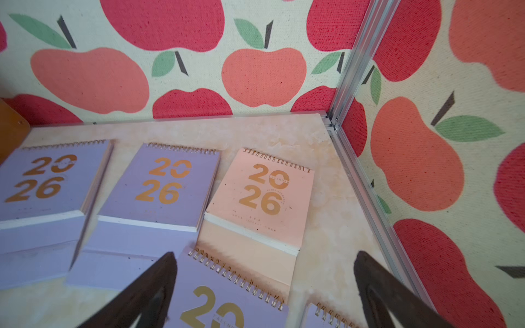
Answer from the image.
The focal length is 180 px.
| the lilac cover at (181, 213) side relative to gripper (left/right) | left |
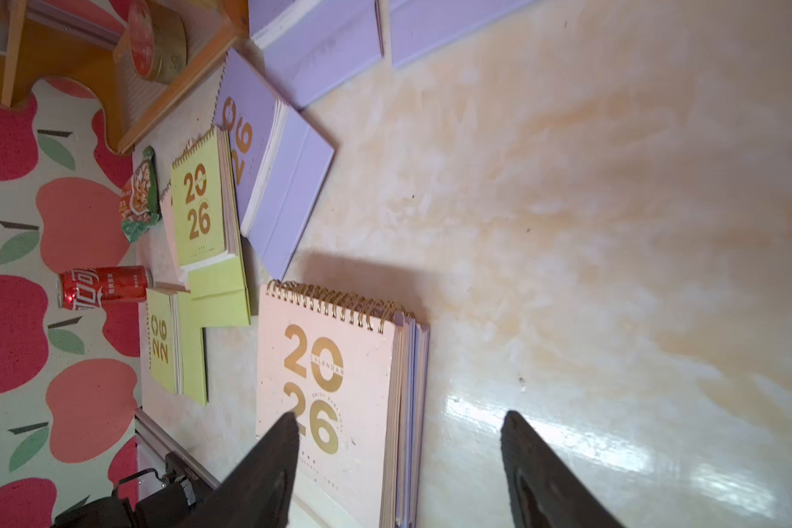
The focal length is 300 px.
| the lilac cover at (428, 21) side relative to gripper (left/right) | right |
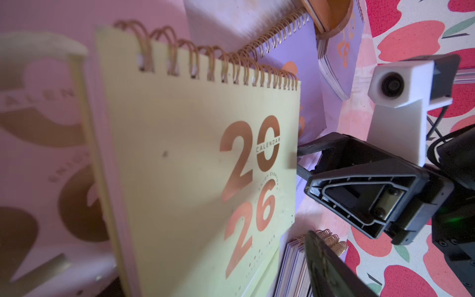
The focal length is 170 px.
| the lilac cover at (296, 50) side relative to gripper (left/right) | right |
